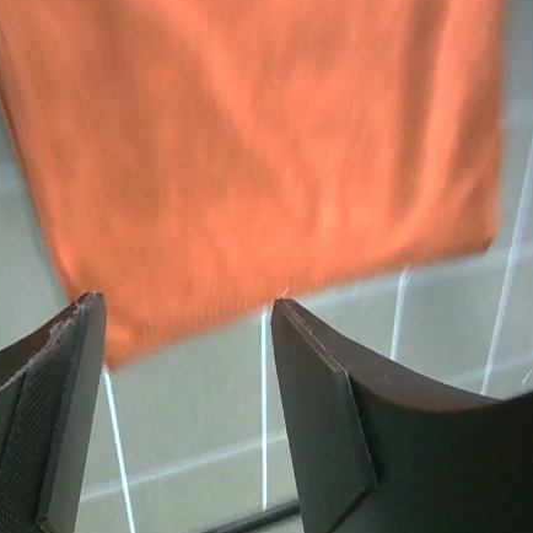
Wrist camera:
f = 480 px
The rust-brown towel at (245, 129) lies ahead of the gripper tips, along the gripper axis, by 13.5 cm.
Centering the tool tip on the rust-brown towel calls for a sideways translation of 2.9 cm right.
